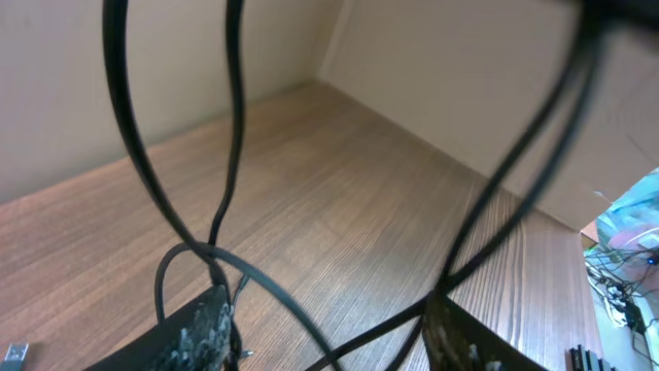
What is the true 3D distance from the surface at 629,115 to the surface at 36,201? Report lengths in cm.
Approx. 102.3cm.
Quick one: depth of the surface at 62,33? Report lengths in cm.
Approx. 36.2cm.
When you look at this picture and think about how far things are from the camera, which would you say is nearer, the surface at 270,220 or the surface at 476,129?
The surface at 270,220.
